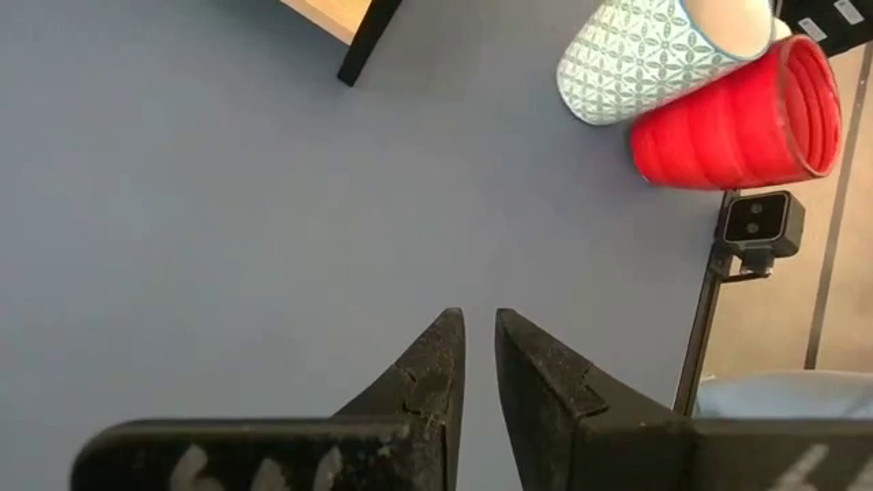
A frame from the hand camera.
For the TCP to reach the red mug, what translation is needed in the TCP frame? No need to be exact. -> Right: 0.16 m; up: 0.04 m; forward: 0.16 m
Relative to the gripper, how far over to the left or right is the stand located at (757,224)? No need to be exact. -> Right: 0.24 m
Suppose you drive the end effector forward by 0.4 m. Would you still come up short of the stand? -> No
